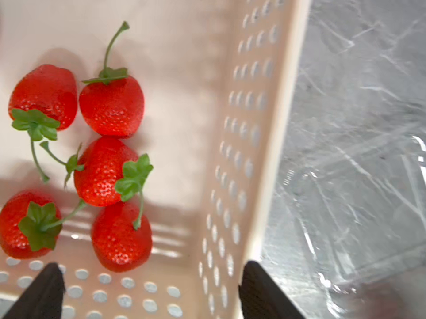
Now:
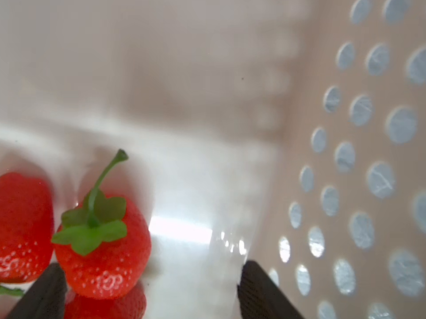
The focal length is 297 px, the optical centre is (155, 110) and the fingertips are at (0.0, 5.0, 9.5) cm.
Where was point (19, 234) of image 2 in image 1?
[55, 95]
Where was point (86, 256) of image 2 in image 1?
[100, 89]
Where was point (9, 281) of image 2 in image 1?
[49, 116]
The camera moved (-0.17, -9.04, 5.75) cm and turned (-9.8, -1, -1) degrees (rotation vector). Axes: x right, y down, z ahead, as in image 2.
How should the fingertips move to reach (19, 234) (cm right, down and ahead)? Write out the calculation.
In image 1: (55, 95)
Lens distortion: small
Corrected for the turn = (55, 95) rotated by (9.8, 1, 1) degrees = (59, 42)
Shift in y = 42 - 234 = -192 px
Pixels from centre = 42 - 110 = -68 px
Depth = (focal length * move down - pixels from centre * move ahead) / shift = (297 * (-9.04) - (-68) * 5.75) / (-192) = (-2684.88 - (-391)) / (-192) = -2293.88 / (-192) = 11.9 cm
Right of the camera: about -5.5 cm
Down from the camera: about 4.6 cm
Offset = (right, down, depth) - fingertips = (-5.5, 4.6, 11.9) - (0.0, 5.0, 9.5) = (-5.5, -0.4, 2.4) cm
If I closed now, would that point be between the fingertips? no
